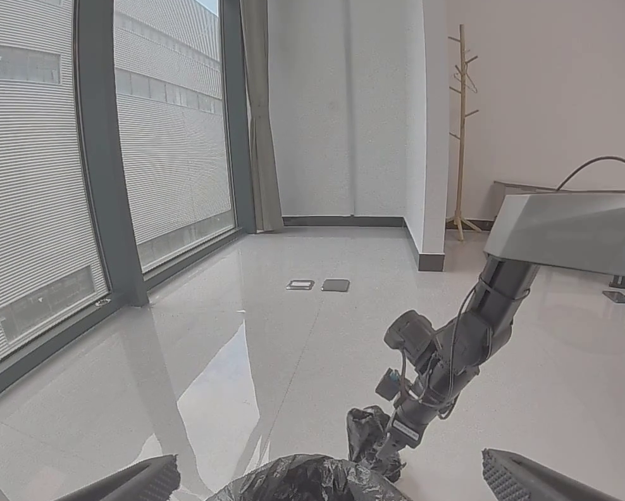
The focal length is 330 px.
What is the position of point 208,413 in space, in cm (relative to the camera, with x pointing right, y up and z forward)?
(-25.8, -39.2, 71.7)

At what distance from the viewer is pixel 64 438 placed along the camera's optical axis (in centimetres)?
59.7

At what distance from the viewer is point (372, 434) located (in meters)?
0.461

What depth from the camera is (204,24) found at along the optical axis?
2125 millimetres

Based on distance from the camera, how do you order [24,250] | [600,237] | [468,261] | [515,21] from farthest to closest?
[515,21] > [468,261] > [24,250] > [600,237]

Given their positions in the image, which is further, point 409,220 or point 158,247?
point 409,220

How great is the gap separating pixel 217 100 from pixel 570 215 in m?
2.657

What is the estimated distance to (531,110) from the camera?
2267 mm

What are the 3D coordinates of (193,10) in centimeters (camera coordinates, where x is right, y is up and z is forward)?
(-81.7, 169.3, 197.3)

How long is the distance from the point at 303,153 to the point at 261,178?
1.492 ft

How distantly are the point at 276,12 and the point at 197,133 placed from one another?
141.3 centimetres

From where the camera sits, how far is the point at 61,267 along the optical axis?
1.115 m

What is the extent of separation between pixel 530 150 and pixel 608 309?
1701 millimetres

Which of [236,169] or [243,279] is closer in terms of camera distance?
[243,279]

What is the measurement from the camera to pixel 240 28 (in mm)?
2375

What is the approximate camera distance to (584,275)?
5.034 ft

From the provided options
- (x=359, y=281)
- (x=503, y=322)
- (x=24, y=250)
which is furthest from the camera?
(x=359, y=281)

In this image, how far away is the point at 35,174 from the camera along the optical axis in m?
0.996

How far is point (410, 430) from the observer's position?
1.297ft

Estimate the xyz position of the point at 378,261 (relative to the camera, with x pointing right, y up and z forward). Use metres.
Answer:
(0.385, -0.063, 1.896)

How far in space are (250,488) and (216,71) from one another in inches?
108.17

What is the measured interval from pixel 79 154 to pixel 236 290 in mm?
929
